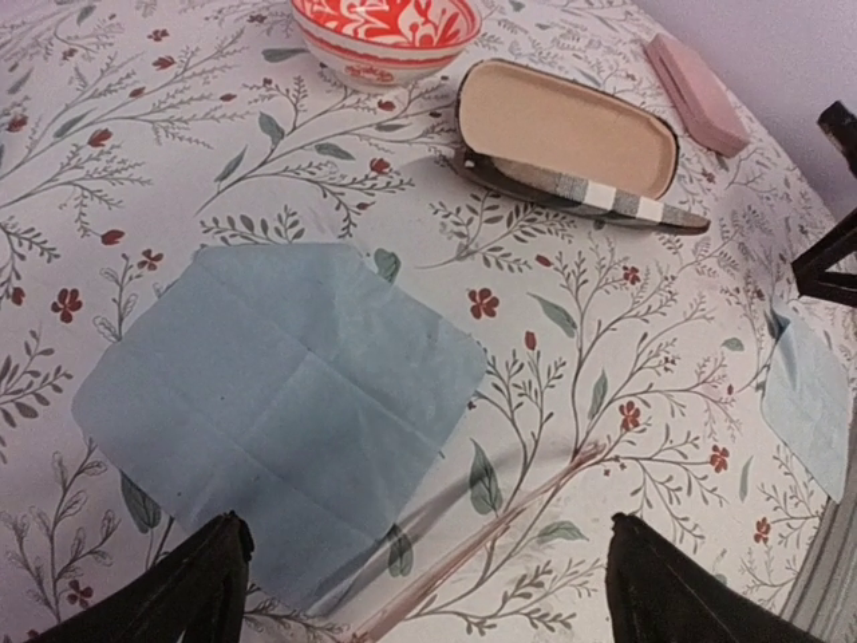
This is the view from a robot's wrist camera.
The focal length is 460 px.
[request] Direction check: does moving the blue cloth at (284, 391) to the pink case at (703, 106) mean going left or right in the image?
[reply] right
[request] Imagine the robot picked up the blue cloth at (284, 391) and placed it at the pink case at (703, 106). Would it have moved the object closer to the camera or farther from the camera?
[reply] farther
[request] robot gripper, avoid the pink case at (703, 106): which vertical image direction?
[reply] down
